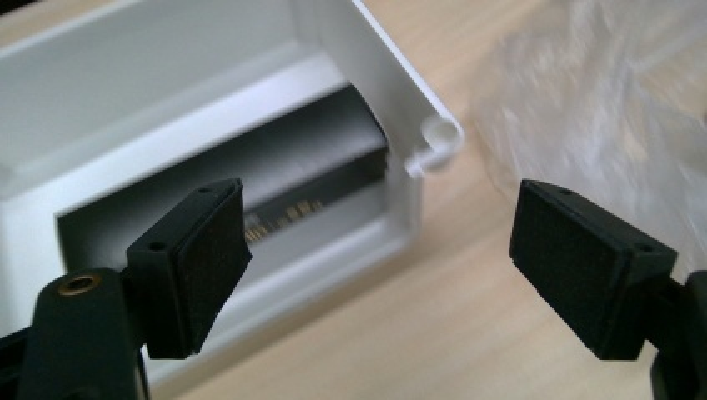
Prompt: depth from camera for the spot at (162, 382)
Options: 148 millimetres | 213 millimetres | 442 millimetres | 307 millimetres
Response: 213 millimetres

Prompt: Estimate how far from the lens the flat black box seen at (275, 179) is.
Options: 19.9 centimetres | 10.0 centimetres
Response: 19.9 centimetres

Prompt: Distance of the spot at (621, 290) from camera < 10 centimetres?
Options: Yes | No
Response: Yes

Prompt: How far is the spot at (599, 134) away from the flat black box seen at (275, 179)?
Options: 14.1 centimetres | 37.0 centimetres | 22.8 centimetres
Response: 22.8 centimetres

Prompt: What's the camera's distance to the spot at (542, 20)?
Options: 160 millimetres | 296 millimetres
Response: 296 millimetres

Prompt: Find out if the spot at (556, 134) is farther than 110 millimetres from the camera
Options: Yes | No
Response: Yes

